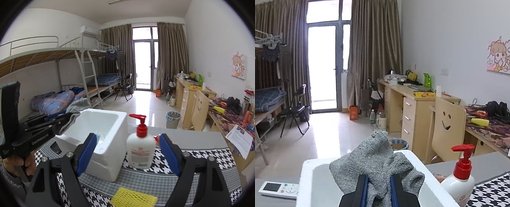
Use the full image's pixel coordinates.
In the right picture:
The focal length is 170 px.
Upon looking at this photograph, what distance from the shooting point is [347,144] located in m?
2.223

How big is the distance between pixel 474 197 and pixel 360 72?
334.6 centimetres

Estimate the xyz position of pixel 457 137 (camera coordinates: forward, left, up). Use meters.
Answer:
(0.934, -0.452, -0.187)

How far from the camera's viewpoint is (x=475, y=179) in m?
0.419

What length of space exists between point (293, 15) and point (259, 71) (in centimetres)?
140.5

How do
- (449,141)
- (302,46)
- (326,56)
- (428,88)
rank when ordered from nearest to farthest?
(449,141), (428,88), (302,46), (326,56)

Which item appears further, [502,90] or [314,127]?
[314,127]

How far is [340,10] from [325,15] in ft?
1.120

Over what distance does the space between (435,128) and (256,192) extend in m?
1.180

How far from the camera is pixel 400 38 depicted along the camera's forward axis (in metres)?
3.626

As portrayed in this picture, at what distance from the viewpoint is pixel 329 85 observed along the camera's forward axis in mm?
3642

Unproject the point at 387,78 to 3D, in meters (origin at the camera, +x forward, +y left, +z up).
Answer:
(3.040, -0.082, 0.461)

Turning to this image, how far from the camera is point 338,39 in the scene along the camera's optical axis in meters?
3.460

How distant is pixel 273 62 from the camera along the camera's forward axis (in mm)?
3020

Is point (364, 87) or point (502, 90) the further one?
point (364, 87)

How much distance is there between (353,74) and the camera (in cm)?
349.0

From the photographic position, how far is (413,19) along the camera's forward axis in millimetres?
2917
